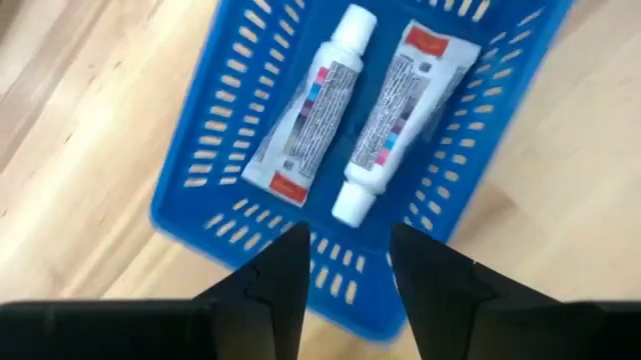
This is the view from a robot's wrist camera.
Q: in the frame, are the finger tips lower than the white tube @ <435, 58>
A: Yes.
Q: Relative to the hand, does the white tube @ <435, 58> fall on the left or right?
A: Right.
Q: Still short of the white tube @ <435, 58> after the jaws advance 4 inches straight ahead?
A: No.
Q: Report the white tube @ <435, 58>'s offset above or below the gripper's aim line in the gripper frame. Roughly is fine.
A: 2 inches up.
